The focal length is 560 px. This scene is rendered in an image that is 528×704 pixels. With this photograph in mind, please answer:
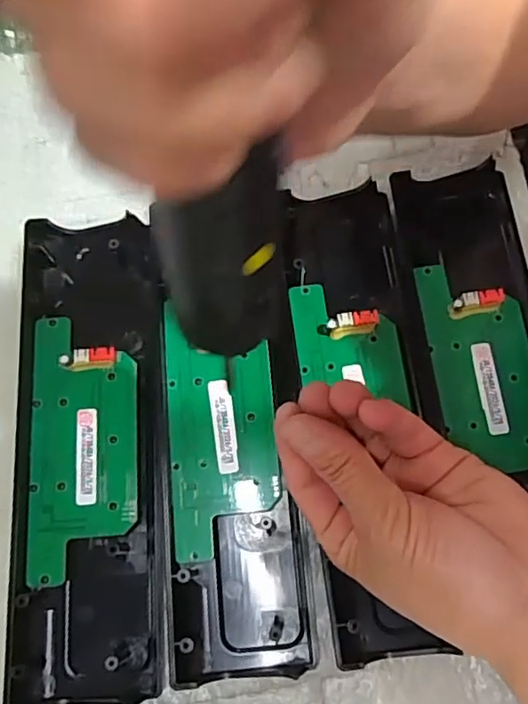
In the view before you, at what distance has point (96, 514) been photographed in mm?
278

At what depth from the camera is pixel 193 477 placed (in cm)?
28.2

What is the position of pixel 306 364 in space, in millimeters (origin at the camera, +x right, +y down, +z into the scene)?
(24, 10, 298)

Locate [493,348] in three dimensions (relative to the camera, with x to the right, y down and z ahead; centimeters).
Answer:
(12.3, 0.2, 29.5)

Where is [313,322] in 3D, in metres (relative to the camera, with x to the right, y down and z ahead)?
(0.028, -0.012, 0.306)

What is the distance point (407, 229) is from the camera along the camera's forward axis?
330 millimetres

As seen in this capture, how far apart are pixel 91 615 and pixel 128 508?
0.056 metres

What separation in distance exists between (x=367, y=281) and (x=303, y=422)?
147 millimetres

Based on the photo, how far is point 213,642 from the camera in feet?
0.845

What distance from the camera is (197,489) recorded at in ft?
0.915

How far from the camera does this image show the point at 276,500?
10.86 inches

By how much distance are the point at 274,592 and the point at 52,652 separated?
110 millimetres

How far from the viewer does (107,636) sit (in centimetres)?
26.7

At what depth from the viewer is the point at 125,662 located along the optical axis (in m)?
0.258

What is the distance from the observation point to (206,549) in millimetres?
270

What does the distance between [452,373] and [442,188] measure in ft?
0.370
